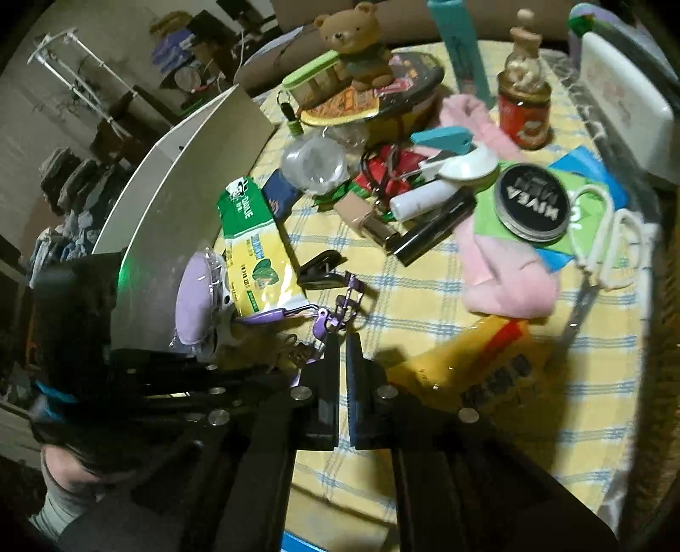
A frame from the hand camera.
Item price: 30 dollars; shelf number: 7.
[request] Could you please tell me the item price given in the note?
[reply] The item price is 30 dollars.
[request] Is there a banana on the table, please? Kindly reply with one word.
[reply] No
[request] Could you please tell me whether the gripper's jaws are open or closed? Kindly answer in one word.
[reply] Closed
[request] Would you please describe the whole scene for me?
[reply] A table covered with a checked cloth holds a jumble of household items, including a bear figure, a round NIVEA tin, white-handled scissors and several packets. Black gripper jaws reach in from the bottom of the view, and a pale open box stands on the left. Behind the table, the room looks dim and cluttered.
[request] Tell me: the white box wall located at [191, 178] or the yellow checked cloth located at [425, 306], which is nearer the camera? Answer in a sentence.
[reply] The yellow checked cloth is closer to the camera.
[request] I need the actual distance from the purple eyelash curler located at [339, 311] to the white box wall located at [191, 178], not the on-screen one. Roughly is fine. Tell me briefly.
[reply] roughly 230 mm
